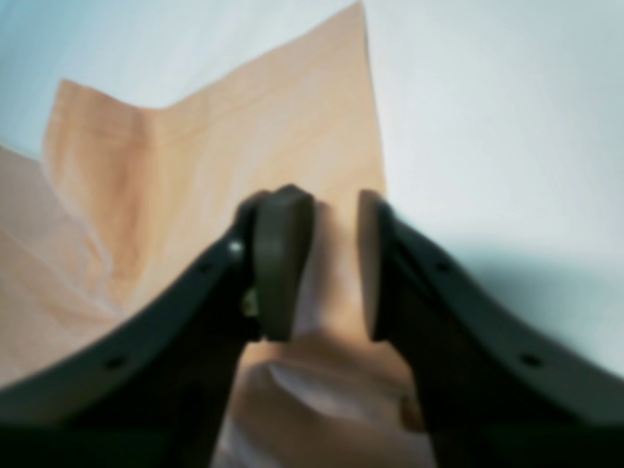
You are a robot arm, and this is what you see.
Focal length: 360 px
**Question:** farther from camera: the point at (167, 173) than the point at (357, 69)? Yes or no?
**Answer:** yes

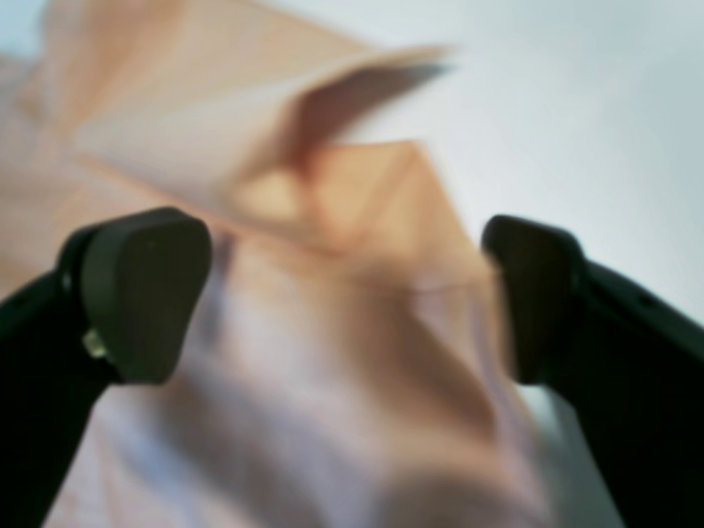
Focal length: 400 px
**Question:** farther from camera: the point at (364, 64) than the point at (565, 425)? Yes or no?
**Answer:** yes

